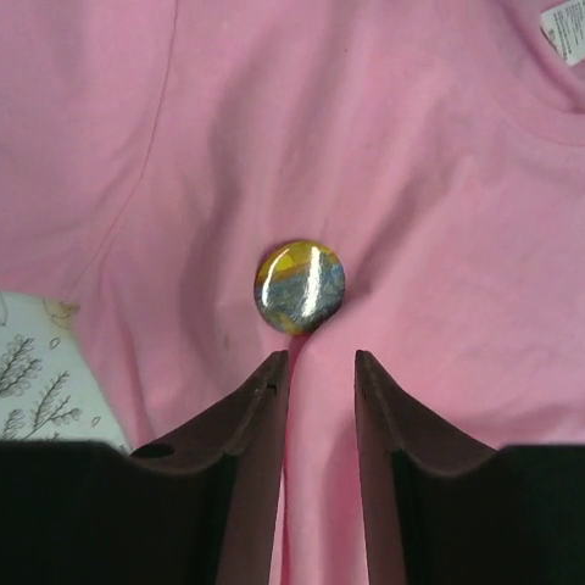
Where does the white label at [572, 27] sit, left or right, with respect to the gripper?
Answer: right
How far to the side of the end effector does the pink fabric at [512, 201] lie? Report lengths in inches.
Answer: right by 4.1
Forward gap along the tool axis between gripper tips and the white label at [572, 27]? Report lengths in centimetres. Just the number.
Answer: 19.2
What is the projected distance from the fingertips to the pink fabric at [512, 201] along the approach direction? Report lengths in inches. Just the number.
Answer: 5.0
